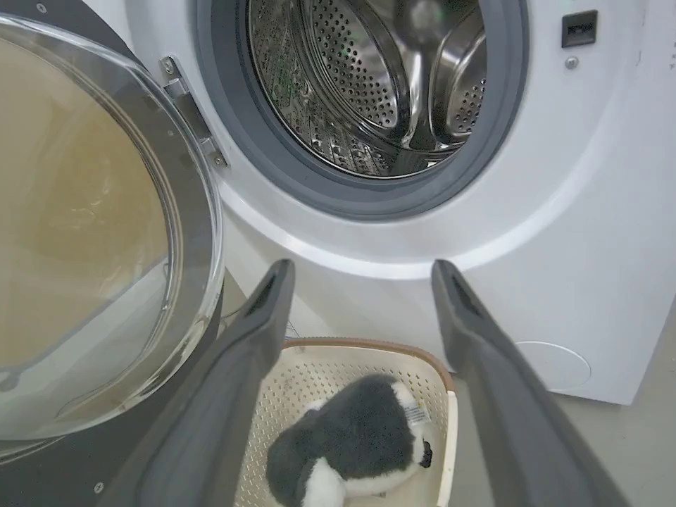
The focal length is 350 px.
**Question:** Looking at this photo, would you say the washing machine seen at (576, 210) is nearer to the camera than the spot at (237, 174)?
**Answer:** yes

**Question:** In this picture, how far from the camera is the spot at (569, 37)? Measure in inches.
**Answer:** 9.1 in

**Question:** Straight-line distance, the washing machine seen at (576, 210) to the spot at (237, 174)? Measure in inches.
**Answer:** 15.8 in

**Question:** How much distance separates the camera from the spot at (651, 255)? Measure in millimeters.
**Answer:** 286 mm

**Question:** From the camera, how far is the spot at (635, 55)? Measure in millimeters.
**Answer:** 211 mm

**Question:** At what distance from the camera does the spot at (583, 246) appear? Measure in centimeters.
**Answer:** 30.9 cm

